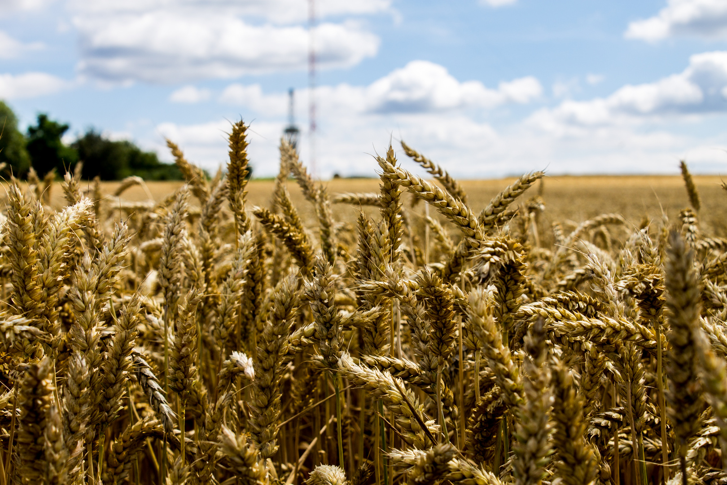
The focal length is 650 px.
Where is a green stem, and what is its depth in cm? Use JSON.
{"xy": [661, 399], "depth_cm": 76.1}
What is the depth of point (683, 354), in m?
0.73
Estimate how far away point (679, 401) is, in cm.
72.9
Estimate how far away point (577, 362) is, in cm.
76.9
